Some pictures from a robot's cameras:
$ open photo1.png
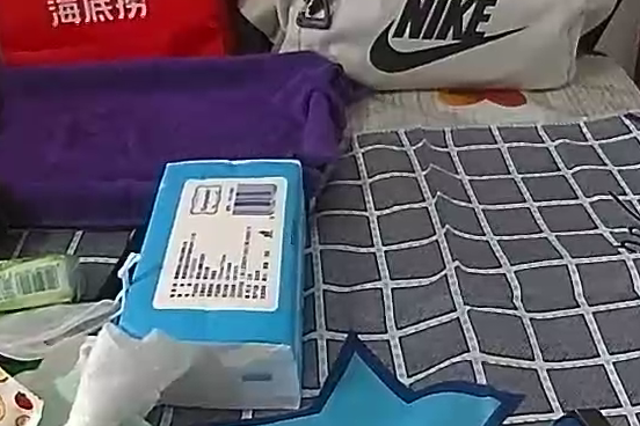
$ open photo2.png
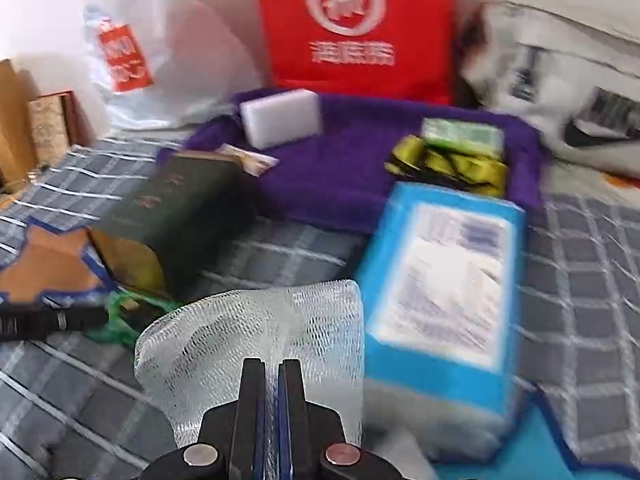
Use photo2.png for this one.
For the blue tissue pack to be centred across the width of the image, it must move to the left.
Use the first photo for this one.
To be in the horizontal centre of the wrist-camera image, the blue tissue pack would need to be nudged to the right.
